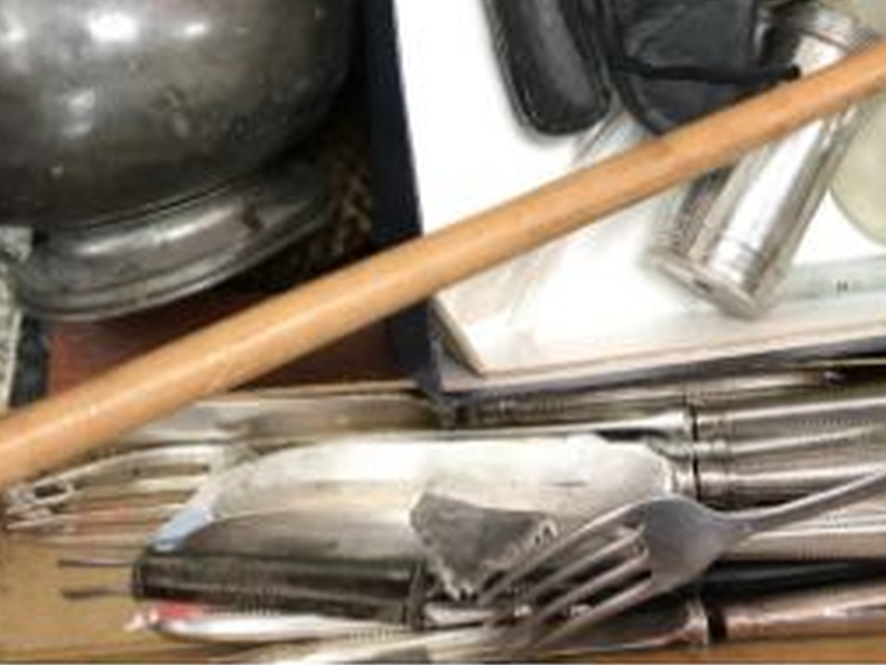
how far the glass bottle near (x=765, y=183) from the fork near (x=705, y=533) Answer: Just about 0.112 m.
How far is the glass bottle near (x=765, y=183) from me, looking through this camera? Answer: It's roughly 0.668 m from the lens.
Is the fork near (x=705, y=533) in excess of 1.1 m from the lens? True or false? Answer: false
Less than 0.34 m between the lens and the cardboard box near (x=57, y=628)? True or false? Answer: false
